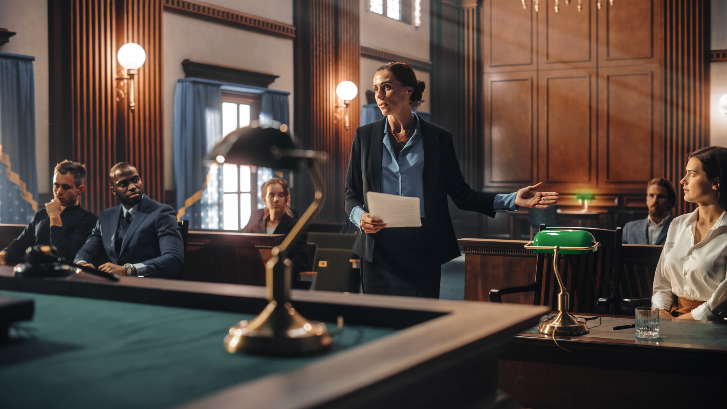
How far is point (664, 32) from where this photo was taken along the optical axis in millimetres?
9430

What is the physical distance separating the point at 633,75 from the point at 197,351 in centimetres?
1003

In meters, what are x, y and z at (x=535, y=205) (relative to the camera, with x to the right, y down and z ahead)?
(0.58, 0.00, 2.09)

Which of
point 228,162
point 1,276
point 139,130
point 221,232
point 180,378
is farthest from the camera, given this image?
point 139,130

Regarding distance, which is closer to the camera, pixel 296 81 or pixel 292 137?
pixel 292 137

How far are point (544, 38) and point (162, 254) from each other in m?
8.64

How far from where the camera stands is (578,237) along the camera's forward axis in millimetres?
2293

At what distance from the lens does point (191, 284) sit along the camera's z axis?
4.60 feet

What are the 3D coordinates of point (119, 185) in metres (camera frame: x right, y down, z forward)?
(-1.25, -0.10, 3.20)

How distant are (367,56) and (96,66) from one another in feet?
16.2

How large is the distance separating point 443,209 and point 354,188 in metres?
0.35

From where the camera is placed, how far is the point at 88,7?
5.85m

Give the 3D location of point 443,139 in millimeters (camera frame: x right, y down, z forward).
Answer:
(284, -234, 2232)

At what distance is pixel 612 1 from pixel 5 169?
23.2 ft

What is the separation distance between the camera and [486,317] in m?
1.07

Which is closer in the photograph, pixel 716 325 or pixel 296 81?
pixel 716 325

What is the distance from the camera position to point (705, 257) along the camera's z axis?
2562 millimetres

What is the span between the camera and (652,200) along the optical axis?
4.44 metres

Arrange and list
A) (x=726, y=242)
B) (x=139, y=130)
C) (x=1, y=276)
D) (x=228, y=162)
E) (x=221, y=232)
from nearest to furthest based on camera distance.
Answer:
(x=228, y=162)
(x=1, y=276)
(x=726, y=242)
(x=221, y=232)
(x=139, y=130)

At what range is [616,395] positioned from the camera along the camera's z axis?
6.87 feet

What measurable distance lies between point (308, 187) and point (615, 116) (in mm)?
4995

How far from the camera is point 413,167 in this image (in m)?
2.20
